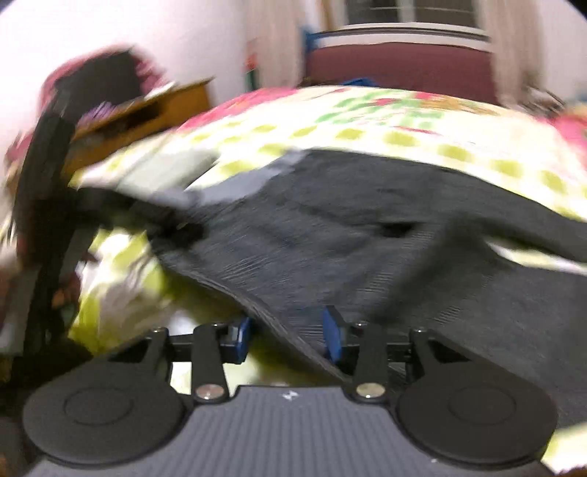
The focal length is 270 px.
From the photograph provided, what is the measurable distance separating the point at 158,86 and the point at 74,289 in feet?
6.22

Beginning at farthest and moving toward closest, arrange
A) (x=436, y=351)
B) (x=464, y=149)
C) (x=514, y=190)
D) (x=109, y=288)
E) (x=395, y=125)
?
1. (x=395, y=125)
2. (x=464, y=149)
3. (x=514, y=190)
4. (x=109, y=288)
5. (x=436, y=351)

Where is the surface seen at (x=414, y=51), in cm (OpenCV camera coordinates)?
(90.3, -141.6, 144.9)

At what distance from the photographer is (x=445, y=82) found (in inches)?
56.48

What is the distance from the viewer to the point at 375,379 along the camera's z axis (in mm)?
60

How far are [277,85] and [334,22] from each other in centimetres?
81.6

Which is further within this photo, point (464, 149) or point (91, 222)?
point (464, 149)

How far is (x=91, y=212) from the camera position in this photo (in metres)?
0.15

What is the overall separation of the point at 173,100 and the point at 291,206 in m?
1.44

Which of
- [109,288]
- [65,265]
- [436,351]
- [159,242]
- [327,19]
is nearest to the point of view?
[436,351]

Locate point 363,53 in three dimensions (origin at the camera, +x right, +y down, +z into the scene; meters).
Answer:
(0.563, -1.502, 1.666)

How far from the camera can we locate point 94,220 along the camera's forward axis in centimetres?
16.1

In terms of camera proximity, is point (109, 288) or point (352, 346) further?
point (109, 288)

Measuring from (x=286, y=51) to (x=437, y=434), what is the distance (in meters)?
2.52

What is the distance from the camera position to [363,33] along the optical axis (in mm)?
1666

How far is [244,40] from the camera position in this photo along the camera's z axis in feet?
6.54

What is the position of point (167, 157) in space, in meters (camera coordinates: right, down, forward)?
(-0.239, -0.174, 0.474)

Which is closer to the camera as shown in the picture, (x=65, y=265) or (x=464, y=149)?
(x=65, y=265)

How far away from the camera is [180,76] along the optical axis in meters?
1.70

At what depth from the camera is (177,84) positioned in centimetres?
158.2

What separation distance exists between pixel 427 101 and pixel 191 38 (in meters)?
1.93

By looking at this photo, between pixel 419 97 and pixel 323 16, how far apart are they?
1.71m

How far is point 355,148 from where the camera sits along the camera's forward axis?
0.47 m
